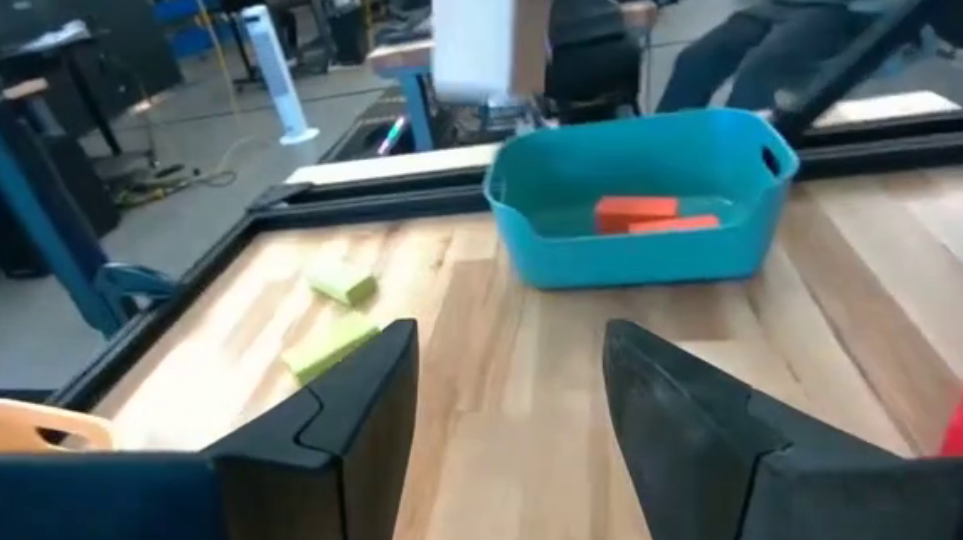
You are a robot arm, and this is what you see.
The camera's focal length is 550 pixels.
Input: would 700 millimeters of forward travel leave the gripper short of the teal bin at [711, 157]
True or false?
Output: False.
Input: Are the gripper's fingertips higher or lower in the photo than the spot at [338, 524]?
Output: Higher.
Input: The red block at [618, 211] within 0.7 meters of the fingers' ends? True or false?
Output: True.
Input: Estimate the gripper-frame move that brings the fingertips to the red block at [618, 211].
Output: 108 millimeters to the right, 61 millimeters down, 318 millimeters forward.
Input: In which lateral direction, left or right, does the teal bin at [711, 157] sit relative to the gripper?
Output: Right!
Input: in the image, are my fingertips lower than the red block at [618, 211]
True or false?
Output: True.
